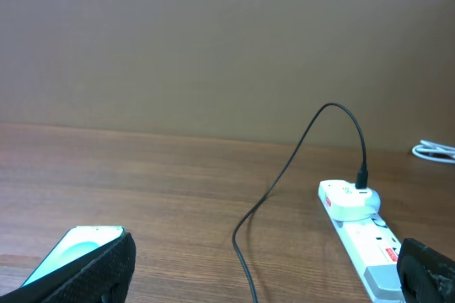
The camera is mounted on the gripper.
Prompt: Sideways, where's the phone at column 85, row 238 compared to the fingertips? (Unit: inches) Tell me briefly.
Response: Probably 8.7 inches left.

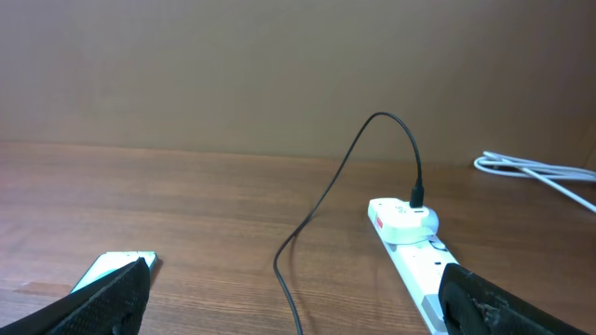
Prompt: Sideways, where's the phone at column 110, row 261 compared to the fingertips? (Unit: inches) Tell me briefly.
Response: Probably 8.3 inches left.

